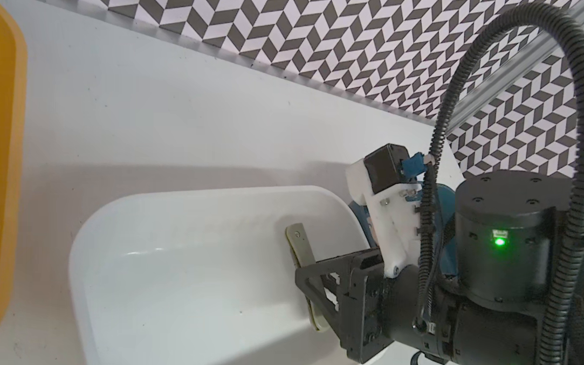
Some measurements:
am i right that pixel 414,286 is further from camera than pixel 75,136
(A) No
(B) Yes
A
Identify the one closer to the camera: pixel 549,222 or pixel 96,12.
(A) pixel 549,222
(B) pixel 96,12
A
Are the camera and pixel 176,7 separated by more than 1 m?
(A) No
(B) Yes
A
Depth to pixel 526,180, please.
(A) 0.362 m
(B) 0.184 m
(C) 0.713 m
B
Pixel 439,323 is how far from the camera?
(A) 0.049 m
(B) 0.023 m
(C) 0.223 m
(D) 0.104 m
C
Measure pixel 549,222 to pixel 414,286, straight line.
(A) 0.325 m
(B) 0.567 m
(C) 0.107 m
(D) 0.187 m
C
